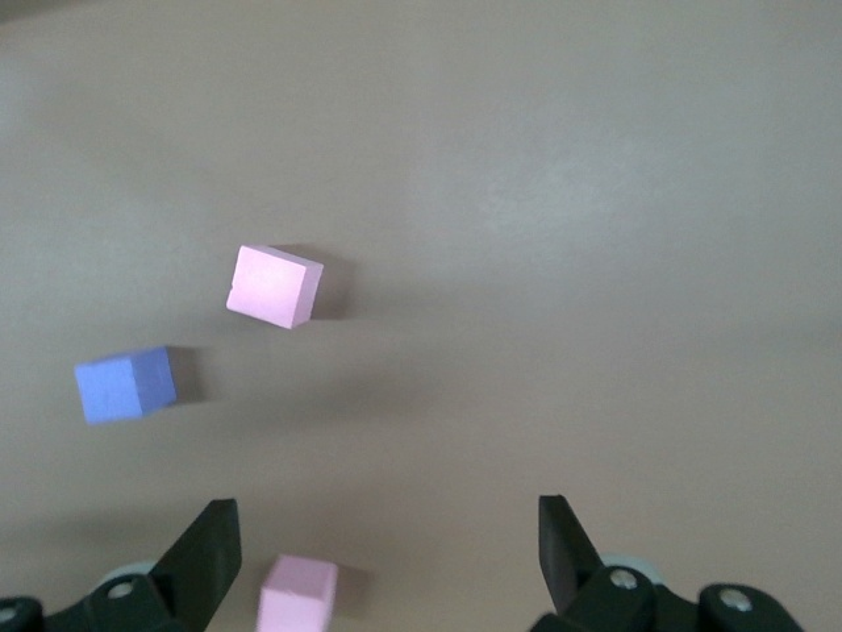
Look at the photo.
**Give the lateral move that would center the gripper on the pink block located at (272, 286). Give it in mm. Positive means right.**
-122

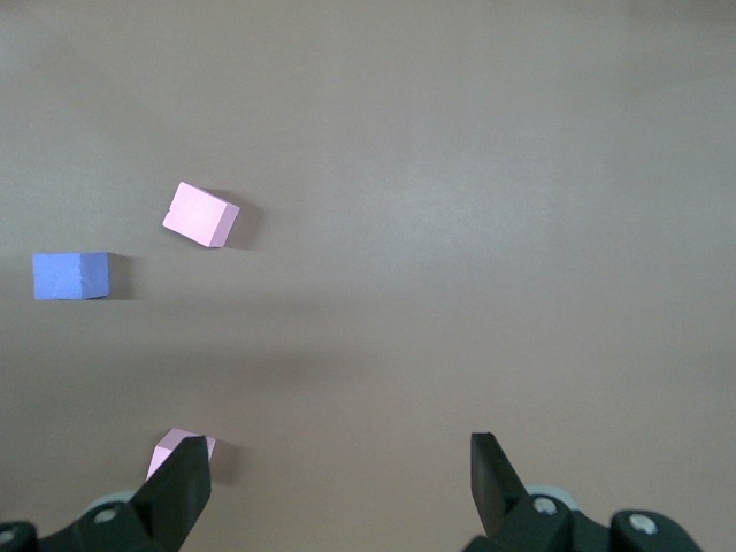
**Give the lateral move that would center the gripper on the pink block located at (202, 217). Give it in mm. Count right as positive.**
-190

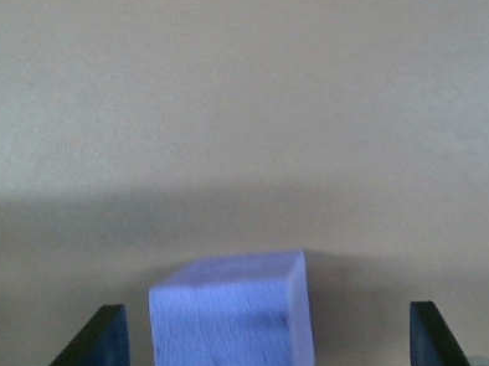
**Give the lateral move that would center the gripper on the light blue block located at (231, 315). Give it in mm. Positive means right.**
-17

